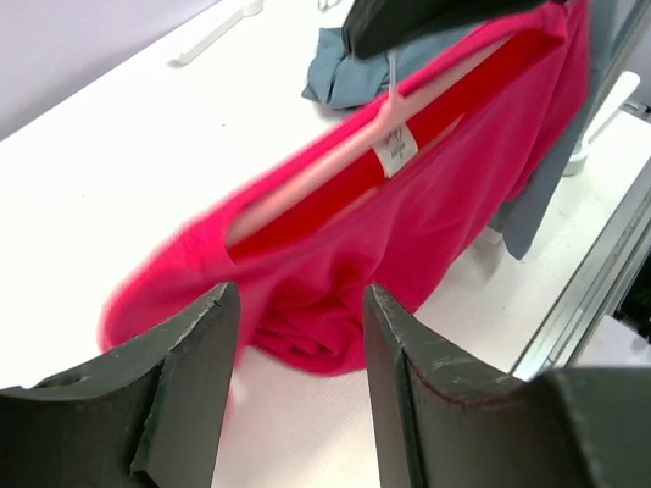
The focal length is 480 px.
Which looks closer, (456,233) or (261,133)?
(456,233)

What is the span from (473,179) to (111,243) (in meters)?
0.435

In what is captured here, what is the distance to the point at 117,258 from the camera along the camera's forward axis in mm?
567

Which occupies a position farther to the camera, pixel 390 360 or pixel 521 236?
pixel 521 236

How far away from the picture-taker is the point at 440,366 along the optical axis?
0.275 ft

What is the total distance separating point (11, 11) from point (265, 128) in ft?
1.140

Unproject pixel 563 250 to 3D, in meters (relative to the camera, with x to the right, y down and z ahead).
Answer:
(0.284, 0.008, 0.574)

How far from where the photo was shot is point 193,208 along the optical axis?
604mm

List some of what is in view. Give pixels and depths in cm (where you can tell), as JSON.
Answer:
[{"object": "hanger", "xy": [323, 173]}, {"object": "small white label", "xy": [395, 148], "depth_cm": 23.6}]

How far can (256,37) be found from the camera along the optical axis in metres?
0.769

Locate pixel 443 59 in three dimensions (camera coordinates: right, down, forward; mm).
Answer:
(56, -88, 228)

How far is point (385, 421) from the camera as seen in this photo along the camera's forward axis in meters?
0.102

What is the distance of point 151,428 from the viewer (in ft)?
0.250

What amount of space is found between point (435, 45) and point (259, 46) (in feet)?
0.925

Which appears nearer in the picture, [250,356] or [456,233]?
[456,233]

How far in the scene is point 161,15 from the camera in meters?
0.757

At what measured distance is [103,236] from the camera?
58.2 cm

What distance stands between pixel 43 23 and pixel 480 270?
0.651 meters
